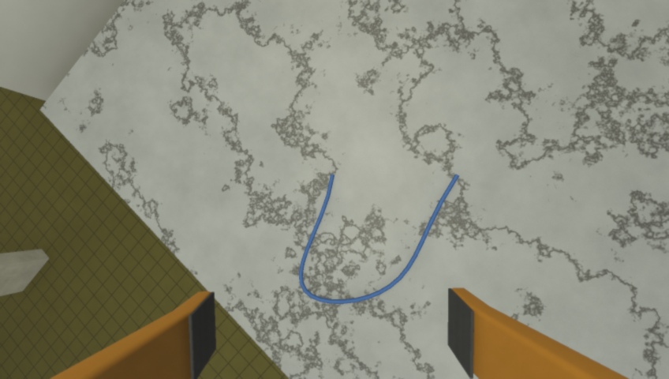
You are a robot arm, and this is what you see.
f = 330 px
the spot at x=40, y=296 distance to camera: 1371 millimetres
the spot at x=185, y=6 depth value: 424 millimetres
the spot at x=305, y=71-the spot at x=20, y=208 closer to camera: the spot at x=305, y=71
